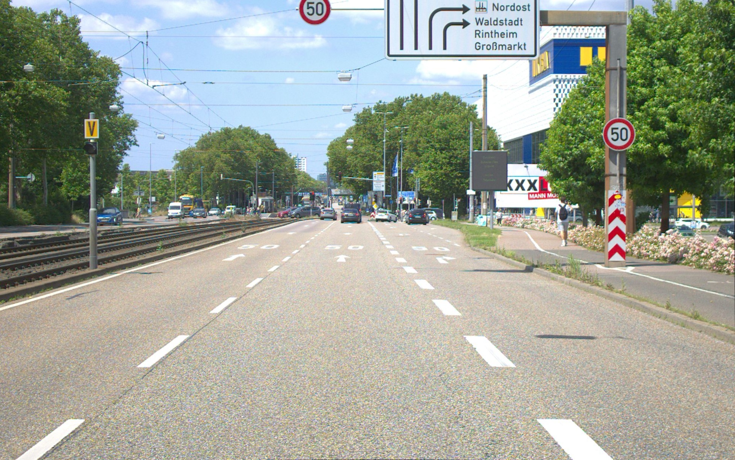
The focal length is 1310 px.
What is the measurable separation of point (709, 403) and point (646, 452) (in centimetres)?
233

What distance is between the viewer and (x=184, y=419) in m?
9.60

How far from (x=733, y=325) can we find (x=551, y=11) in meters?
14.4

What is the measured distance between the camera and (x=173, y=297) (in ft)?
70.7

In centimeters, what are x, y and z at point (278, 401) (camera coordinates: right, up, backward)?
(-69, -139, -1041)

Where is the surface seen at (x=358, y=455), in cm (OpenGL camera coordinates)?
(-4, -145, -832)

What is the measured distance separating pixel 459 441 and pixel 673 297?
532 inches

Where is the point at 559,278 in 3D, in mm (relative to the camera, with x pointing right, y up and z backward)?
(4323, -1178, -29139)

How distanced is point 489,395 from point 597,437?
2.06 m

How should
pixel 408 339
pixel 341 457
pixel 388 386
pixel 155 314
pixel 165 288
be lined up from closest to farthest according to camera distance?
pixel 341 457 < pixel 388 386 < pixel 408 339 < pixel 155 314 < pixel 165 288

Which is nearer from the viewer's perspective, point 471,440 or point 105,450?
point 105,450

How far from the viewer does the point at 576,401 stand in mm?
10642

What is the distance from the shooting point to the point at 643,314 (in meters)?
19.8

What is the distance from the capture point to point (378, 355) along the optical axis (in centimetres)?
1365

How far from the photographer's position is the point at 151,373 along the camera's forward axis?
39.1ft

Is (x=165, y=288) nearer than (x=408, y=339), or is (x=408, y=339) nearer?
(x=408, y=339)

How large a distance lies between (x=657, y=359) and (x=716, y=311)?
5.37 m

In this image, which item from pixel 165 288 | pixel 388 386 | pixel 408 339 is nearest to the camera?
pixel 388 386

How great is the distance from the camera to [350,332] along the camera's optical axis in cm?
1607

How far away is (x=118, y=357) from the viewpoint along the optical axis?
1327 cm

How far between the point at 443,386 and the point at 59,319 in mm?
7731

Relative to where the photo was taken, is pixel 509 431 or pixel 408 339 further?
pixel 408 339

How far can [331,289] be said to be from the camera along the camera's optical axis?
24380mm
